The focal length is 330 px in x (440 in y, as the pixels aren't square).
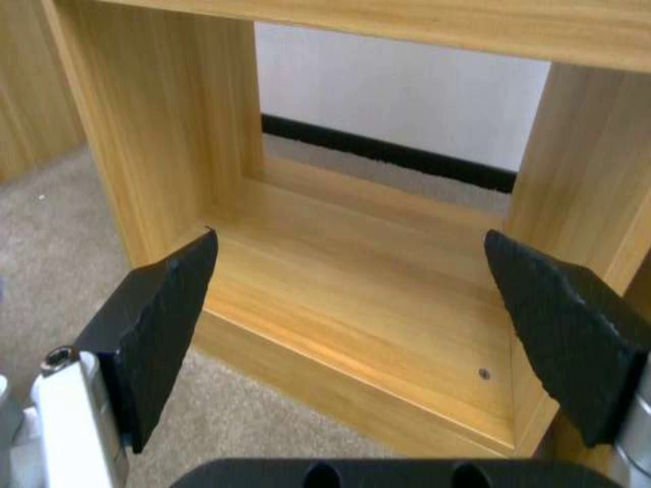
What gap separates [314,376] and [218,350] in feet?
0.593

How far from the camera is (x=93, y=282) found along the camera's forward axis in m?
0.676

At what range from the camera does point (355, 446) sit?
472mm

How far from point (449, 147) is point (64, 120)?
1.210m

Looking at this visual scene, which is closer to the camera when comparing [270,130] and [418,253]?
[418,253]

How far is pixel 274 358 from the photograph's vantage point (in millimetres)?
482

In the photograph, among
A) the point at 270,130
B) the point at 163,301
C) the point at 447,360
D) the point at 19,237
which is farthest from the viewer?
the point at 270,130

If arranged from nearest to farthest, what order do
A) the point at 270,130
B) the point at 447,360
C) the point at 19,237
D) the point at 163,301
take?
the point at 163,301, the point at 447,360, the point at 19,237, the point at 270,130

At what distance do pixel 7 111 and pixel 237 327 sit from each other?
0.960 m

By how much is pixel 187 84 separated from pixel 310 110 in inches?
20.58

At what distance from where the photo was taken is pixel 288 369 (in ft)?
1.575

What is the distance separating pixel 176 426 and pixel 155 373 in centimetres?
47.4

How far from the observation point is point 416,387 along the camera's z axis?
0.416 meters

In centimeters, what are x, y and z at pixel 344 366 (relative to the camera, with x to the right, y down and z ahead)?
(2.4, 12.3, 43.6)

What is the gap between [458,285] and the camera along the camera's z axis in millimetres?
533

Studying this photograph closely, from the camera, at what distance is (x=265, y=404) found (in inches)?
20.08

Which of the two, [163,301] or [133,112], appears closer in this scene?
[163,301]

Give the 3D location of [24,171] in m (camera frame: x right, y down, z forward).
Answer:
(-0.909, -0.161, 0.976)

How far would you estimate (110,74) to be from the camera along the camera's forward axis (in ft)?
1.468

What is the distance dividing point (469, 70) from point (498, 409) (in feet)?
2.151

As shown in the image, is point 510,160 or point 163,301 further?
point 510,160

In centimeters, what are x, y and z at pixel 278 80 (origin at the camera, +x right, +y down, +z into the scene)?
(-15.5, -38.9, 104.9)

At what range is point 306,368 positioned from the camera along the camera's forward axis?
46.0cm
